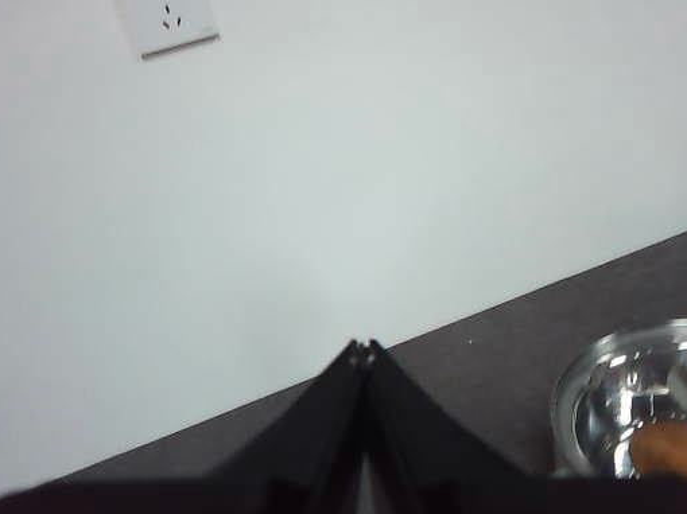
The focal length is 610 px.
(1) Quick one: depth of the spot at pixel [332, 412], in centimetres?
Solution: 9.8 cm
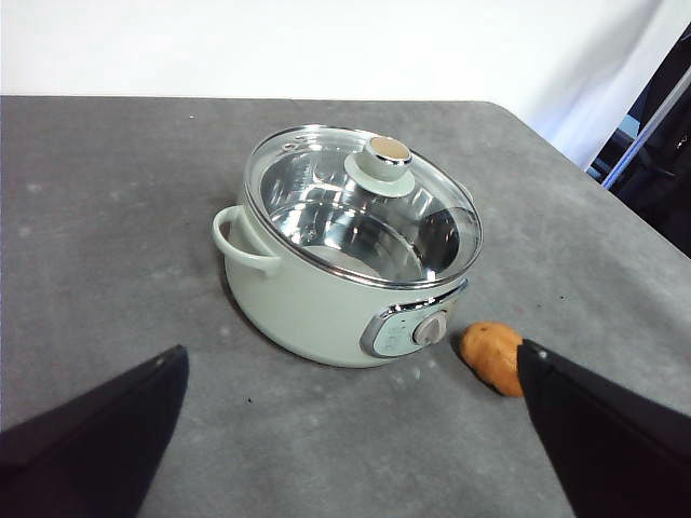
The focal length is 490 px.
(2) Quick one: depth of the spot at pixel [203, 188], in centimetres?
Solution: 63.2 cm
